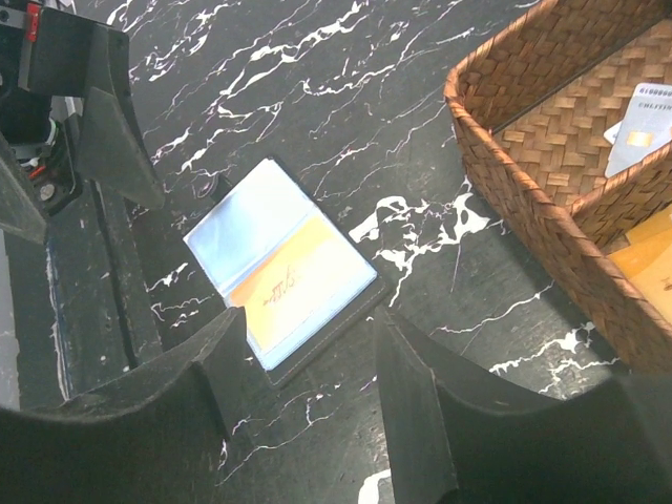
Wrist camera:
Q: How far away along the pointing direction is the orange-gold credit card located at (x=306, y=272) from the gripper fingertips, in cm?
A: 10.9 cm
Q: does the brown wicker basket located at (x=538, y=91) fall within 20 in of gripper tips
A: yes
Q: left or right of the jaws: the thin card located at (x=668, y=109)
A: right
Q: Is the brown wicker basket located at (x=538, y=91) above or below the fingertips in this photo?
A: above
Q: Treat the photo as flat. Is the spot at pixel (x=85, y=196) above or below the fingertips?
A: above
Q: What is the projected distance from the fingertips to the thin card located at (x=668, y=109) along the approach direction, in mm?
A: 141 mm
